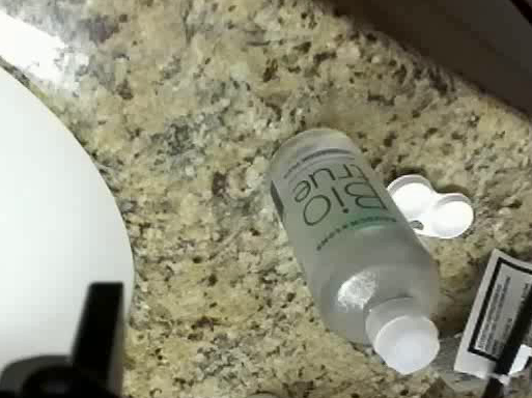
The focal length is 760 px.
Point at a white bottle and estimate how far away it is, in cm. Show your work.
Position in the image: (369, 266)
Edges: (308, 284), (406, 221)
Size in pixels = sqrt((406 - 308)^2 + (284 - 221)^2) = 117 px
Real size ≈ 5.5 cm
Depth = focal length * real size / size in pixels = 760 * 5.5 / 117 = 35.7 cm
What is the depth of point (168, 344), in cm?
51.6
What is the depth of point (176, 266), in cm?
48.3
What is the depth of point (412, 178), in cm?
46.2
